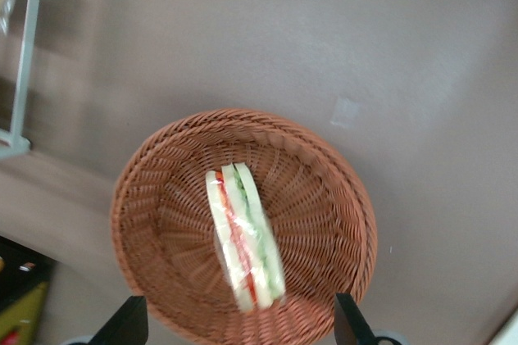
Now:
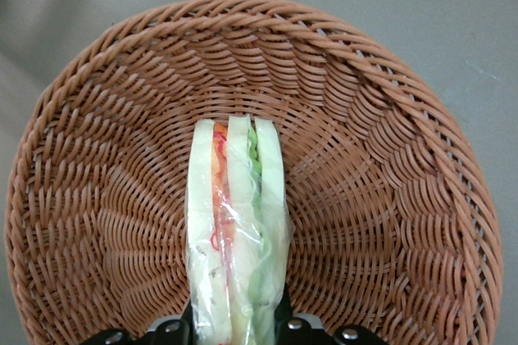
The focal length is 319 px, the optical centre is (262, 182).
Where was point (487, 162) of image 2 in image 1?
[365, 147]
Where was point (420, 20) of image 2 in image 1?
[308, 80]
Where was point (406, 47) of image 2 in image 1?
[305, 97]
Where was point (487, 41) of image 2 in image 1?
[346, 84]
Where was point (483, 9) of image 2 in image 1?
[339, 67]
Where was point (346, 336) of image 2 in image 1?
on the gripper
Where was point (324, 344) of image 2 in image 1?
on the gripper
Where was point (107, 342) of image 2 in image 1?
on the gripper
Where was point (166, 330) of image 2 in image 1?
on the gripper
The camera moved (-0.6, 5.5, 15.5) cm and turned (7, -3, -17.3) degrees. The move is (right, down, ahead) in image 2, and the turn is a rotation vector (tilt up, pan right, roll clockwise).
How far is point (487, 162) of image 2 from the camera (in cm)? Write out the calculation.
In image 1: (365, 147)
Lens distortion: small
Without the rotation = (365, 147) rotated by (-7, 3, 17.3) degrees = (384, 221)
Shift in x = 384 - 487 = -103 px
Pixels from centre = 384 - 262 = 122 px
Depth = (focal length · move right - pixels from centre · move ahead) / shift = (319 · (-0.6) - 122 · 15.5) / (-103) = (-191.4 - 1891) / (-103) = -2082.4 / (-103) = 20.2 cm
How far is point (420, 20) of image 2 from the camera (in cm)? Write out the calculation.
In image 1: (308, 80)
Lens distortion: small
Without the rotation = (308, 80) rotated by (-7, 3, 17.3) degrees = (346, 140)
Shift in y = 140 - 20 = 120 px
Pixels from centre = 140 - 182 = -42 px
Depth = (focal length · move down - pixels from centre · move ahead) / shift = (319 · 5.5 - (-42) · 15.5) / 120 = (1754.5 - (-651)) / 120 = 2405.5 / 120 = 20.0 cm
